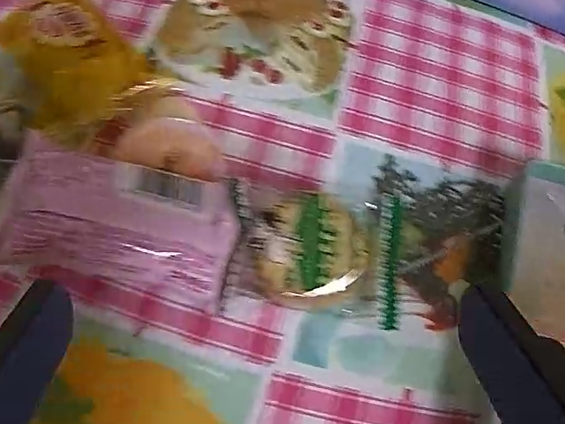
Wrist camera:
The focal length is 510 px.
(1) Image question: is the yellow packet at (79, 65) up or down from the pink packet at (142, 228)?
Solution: up
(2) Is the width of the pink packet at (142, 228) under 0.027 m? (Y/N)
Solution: N
